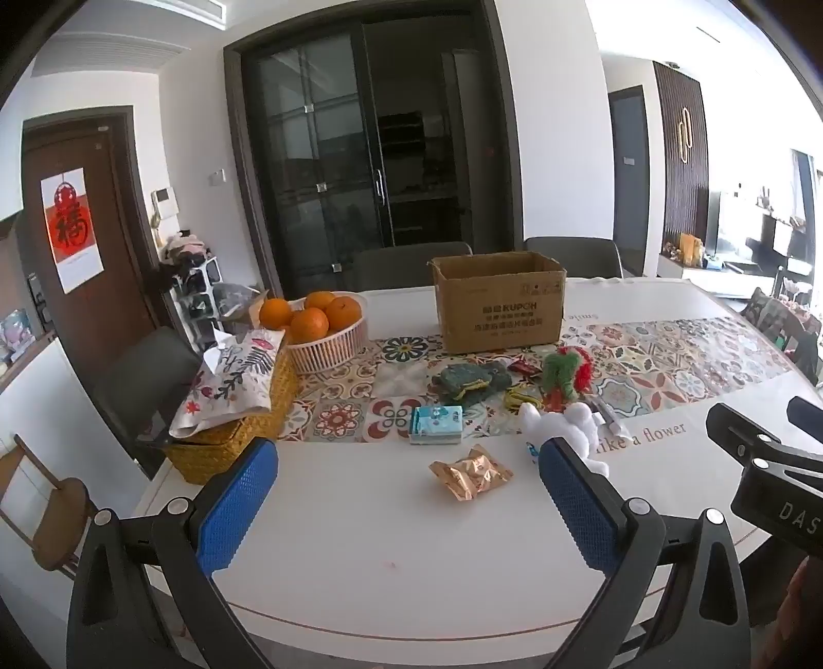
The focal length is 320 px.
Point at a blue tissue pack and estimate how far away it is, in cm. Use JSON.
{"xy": [436, 424], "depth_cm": 41.8}
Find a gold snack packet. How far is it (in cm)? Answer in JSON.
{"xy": [470, 471], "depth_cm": 34.2}
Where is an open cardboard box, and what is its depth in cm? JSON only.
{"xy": [499, 303], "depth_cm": 53.7}
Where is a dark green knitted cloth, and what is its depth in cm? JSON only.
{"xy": [470, 381], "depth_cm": 47.8}
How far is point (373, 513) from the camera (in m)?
0.339
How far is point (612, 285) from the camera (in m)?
0.813
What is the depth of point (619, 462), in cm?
33.5
